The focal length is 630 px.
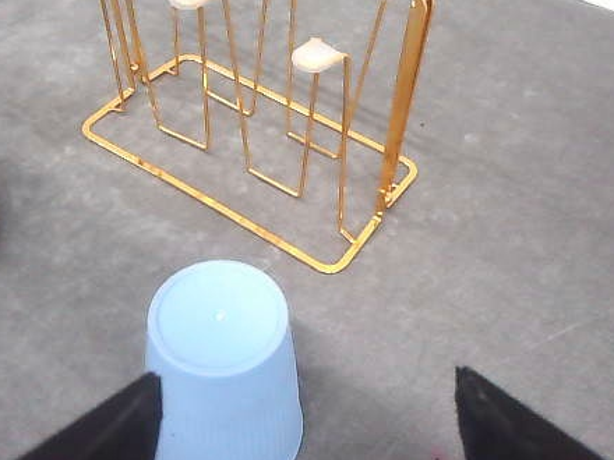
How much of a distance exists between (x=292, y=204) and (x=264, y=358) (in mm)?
209

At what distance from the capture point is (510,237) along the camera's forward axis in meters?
0.436

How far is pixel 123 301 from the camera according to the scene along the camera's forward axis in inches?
14.94

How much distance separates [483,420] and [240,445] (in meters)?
0.189

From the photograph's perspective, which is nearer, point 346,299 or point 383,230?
point 346,299

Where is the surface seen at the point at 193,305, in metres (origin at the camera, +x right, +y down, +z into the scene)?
(-0.046, 0.031, 0.254)

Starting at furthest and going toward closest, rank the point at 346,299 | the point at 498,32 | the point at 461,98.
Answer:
the point at 498,32 > the point at 461,98 > the point at 346,299

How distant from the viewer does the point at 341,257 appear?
414 millimetres

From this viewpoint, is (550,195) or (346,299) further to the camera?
(550,195)

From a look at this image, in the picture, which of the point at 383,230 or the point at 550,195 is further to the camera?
the point at 550,195

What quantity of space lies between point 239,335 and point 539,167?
1.068 feet

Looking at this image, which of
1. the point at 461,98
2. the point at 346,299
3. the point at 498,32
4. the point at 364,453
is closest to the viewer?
the point at 364,453

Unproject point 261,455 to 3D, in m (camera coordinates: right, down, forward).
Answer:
(-0.021, 0.104, 0.290)

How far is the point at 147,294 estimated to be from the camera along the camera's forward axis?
384mm

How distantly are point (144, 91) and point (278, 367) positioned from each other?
1.065ft

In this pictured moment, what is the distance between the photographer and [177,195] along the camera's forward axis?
43.9 centimetres

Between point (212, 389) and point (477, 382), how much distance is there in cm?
14.5

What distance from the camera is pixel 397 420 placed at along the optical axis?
0.343 metres

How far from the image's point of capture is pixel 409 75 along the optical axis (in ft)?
1.147

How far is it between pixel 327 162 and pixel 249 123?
7.3cm

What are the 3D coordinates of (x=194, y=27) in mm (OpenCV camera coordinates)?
(-100, -182, 570)

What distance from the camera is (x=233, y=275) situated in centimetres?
26.5

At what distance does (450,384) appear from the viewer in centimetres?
36.0
